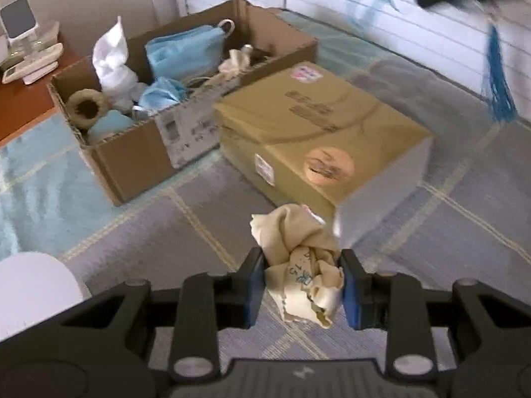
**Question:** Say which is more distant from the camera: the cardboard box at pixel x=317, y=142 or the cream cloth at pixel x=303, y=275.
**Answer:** The cardboard box.

